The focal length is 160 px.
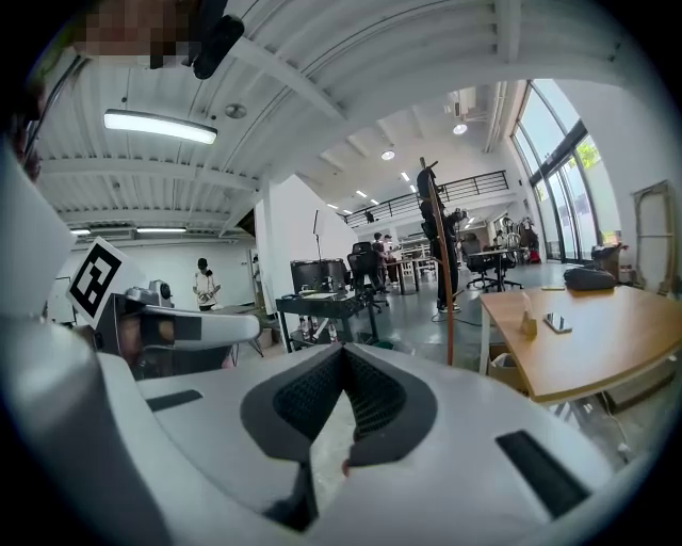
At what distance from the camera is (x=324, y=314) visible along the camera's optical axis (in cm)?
132.6

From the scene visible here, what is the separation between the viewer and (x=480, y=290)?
8.000 ft

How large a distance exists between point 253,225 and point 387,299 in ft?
12.759

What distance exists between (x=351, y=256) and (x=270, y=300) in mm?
1847

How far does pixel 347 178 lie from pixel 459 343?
715.9 centimetres

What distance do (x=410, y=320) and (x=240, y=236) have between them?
543.4 centimetres

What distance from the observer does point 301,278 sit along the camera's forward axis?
9.105ft

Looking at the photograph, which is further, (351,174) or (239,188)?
(351,174)

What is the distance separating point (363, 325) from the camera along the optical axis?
6.736ft

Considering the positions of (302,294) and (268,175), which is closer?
(302,294)

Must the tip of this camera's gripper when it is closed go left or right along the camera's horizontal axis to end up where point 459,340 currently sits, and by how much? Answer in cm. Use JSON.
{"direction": "right", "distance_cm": 104.1}

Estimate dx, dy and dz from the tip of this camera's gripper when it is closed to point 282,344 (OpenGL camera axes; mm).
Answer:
(-1022, -1248, -2363)

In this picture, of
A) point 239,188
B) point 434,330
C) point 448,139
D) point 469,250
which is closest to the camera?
point 434,330

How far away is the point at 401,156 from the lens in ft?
18.197

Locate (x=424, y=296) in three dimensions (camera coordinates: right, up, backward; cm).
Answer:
(158.9, -57.2, -294.8)

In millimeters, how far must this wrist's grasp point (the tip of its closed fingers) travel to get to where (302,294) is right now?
1918

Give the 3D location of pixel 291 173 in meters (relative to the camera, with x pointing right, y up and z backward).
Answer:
(-0.808, 1.458, -2.208)

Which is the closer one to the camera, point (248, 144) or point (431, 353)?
point (431, 353)

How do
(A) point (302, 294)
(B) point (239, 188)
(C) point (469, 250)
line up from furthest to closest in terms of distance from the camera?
(C) point (469, 250)
(B) point (239, 188)
(A) point (302, 294)

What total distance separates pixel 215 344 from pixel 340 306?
113.9 cm

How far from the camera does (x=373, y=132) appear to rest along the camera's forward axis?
15.637 feet

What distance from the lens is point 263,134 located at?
62.37 inches

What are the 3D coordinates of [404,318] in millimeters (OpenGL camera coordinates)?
(824, -687, -2063)

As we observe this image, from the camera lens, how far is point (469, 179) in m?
4.749

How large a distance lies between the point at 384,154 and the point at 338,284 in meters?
5.406

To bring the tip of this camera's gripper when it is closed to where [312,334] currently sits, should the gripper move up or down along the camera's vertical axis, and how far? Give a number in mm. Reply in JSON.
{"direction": "down", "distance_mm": 720}

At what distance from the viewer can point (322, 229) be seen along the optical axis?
105.30 inches
